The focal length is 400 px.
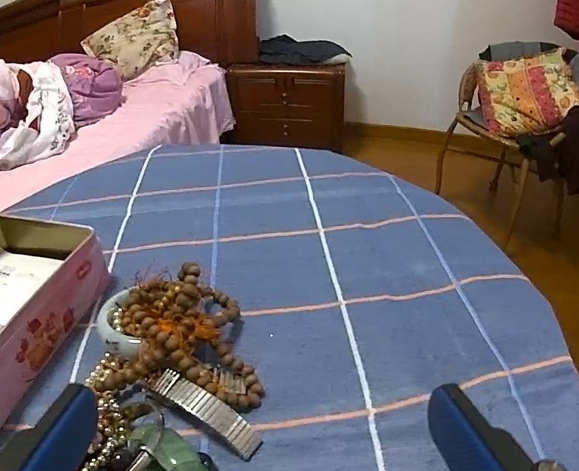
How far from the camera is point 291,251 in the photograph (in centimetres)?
32.1

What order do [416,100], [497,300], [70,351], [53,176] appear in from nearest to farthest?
[70,351]
[497,300]
[53,176]
[416,100]

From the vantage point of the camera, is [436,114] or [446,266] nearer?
[446,266]

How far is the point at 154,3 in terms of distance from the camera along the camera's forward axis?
156.1 cm

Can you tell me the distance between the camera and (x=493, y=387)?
199mm

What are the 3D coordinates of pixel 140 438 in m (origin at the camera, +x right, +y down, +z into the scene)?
(-0.072, 0.098, 0.165)

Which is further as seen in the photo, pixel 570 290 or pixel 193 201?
pixel 570 290

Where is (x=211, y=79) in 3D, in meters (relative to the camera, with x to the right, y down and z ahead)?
(-0.313, -0.656, 1.547)

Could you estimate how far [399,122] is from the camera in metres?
2.10

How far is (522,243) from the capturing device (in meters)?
1.33

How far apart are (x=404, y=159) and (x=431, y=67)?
21.95 inches

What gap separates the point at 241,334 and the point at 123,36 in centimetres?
178.3

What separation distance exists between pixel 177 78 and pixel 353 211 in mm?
1418

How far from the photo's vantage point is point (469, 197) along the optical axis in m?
1.63

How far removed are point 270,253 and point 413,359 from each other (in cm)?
14.4

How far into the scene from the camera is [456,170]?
1854 mm

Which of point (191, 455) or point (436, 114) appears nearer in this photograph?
point (191, 455)

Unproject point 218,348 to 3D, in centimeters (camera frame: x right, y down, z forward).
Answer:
(-4.1, 6.6, 22.3)

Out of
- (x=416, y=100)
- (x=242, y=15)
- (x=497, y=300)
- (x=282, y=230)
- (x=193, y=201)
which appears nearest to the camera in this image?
(x=497, y=300)

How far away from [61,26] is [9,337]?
2207 mm

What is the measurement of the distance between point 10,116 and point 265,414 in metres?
1.21

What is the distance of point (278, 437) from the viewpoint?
7.45 inches

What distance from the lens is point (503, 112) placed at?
1204mm
